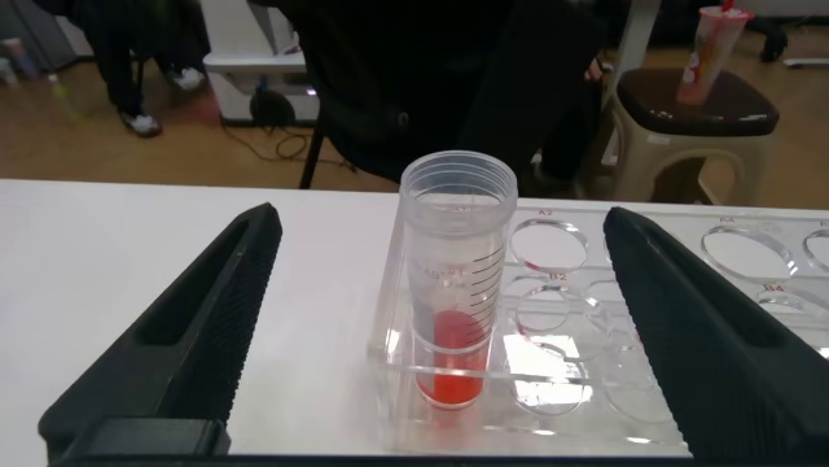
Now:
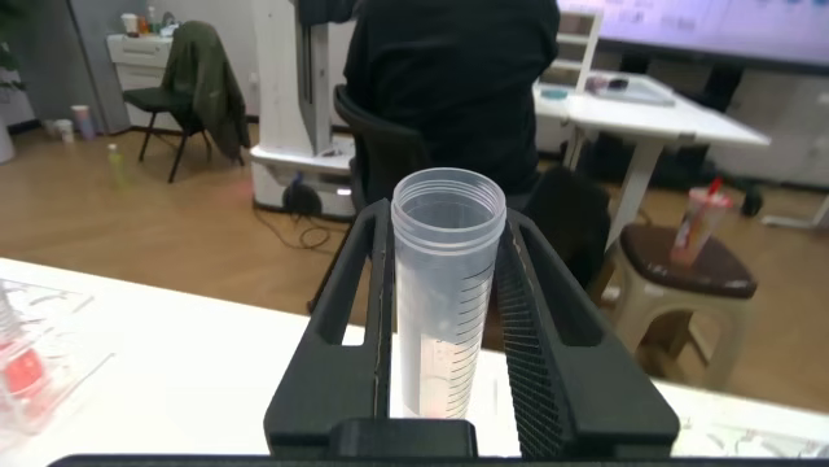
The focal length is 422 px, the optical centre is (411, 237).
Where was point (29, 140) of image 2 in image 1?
out of view
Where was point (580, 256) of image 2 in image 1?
[575, 117]
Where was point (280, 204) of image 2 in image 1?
[249, 116]
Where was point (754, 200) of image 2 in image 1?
[776, 42]
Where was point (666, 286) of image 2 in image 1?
[672, 134]
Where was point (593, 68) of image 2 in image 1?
out of view
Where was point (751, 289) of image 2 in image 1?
[772, 121]
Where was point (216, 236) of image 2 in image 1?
[186, 160]
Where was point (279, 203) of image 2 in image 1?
[247, 115]
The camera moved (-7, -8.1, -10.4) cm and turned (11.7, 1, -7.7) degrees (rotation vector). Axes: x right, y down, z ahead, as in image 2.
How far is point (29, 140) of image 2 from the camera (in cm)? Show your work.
In image 1: out of view, so can't triangulate
Depth ≈ 265.0 cm
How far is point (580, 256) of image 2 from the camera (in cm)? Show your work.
In image 1: (575, 117)
Lens distortion: small
Without the rotation = (575, 117) rotated by (-11.7, -1, 7.7) degrees = (570, 228)
Disparity in y = 228 − 256 = -28 px
Pixels from centre = 228 − 237 = -9 px
Depth = (focal length × move down − pixels from centre × move ahead) ÷ disparity = (422 × (-8.1) − (-9) × (-10.4)) ÷ (-28) = (-3418.2 − 93.6) ÷ (-28) = -3511.8 ÷ (-28) = 125.4 cm
